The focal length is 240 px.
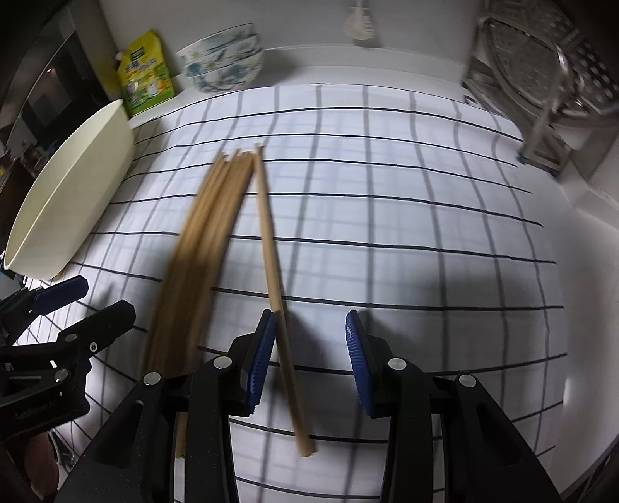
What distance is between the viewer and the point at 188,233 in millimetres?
163

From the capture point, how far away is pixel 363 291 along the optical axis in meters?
0.136

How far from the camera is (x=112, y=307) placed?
95 millimetres

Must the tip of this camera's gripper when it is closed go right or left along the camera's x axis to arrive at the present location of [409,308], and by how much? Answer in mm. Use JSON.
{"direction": "right", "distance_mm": 56}

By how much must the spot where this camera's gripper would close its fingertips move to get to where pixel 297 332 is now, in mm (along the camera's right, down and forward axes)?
(-9, 2, 0)

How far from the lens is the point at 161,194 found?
0.190 metres

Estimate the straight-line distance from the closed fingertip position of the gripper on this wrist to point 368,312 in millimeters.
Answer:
33

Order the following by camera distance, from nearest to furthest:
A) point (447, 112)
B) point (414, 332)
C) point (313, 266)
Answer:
point (414, 332) < point (313, 266) < point (447, 112)

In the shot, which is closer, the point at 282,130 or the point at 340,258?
the point at 340,258

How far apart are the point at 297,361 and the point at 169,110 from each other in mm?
444

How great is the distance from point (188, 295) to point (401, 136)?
22.6 cm

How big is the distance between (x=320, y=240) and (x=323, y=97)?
16.3cm

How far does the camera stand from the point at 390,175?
17.1cm

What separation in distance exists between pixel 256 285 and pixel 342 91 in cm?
20.5

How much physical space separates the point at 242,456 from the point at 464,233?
0.668ft

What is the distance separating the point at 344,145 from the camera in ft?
0.629

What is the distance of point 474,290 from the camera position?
0.126 metres

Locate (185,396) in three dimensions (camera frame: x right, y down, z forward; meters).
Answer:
(-0.043, 0.046, 0.064)

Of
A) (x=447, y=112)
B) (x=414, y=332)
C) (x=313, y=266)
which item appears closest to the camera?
(x=414, y=332)

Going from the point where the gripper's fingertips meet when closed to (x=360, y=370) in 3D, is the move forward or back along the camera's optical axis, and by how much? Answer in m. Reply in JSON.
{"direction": "back", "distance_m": 0.045}

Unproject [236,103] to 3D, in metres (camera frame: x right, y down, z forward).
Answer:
(-0.086, -0.188, 0.222)

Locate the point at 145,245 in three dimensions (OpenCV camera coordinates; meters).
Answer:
(-0.141, -0.016, 0.167)

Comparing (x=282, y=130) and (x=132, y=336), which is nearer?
(x=132, y=336)

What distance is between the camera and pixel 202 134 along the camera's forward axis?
22.4 cm

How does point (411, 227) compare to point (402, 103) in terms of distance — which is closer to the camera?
point (411, 227)

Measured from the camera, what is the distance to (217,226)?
16.2cm

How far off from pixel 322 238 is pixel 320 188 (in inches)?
1.73
